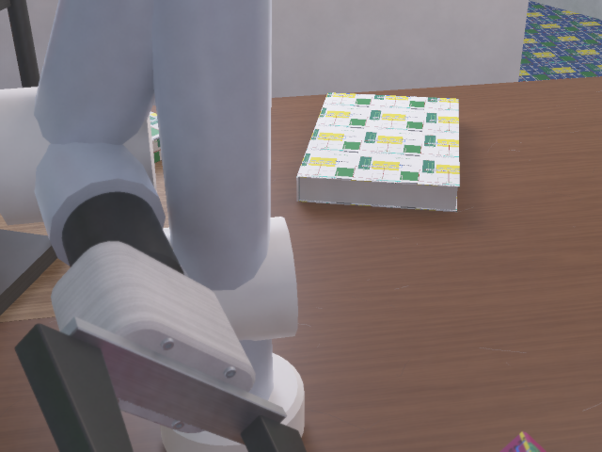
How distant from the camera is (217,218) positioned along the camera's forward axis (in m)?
0.41

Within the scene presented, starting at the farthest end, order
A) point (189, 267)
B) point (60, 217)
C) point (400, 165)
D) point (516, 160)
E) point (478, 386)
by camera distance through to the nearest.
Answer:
point (516, 160)
point (400, 165)
point (478, 386)
point (189, 267)
point (60, 217)

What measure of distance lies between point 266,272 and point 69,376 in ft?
0.68

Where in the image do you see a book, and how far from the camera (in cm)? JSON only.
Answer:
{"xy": [383, 153], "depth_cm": 83.8}

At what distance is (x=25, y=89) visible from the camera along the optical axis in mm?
420

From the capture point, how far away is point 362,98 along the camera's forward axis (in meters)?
0.97

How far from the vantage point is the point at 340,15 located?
1.34 m

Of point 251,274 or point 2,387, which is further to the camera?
point 2,387

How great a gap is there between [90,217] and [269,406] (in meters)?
0.11

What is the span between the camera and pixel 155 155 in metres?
0.88

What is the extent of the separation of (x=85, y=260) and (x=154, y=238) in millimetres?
40

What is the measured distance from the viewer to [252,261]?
43.9 cm

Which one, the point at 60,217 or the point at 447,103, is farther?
the point at 447,103

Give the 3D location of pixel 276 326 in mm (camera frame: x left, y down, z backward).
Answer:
(14, 56, -462)

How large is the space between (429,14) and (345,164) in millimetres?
640

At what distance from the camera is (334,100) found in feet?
3.17

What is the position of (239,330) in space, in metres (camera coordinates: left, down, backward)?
(0.034, 0.058, -0.458)

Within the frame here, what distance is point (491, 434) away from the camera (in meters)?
0.53
